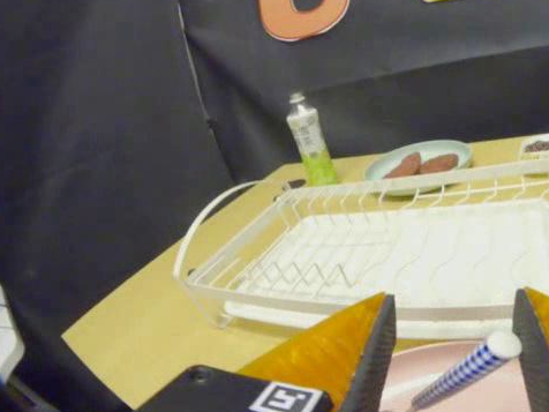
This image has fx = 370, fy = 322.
dist the point at (x=548, y=44) to the point at (x=531, y=301)?
1) 220.2 centimetres 2) 130.1 centimetres 3) 76.9 centimetres
Answer: 3
How far is the point at (x=536, y=189) to the point at (x=359, y=151)?
1) 56.5 centimetres 2) 39.6 centimetres
Answer: 1
How far does the point at (x=338, y=111) lie from the point of view of this shot?
1) 200.8 centimetres 2) 92.3 centimetres
Answer: 2
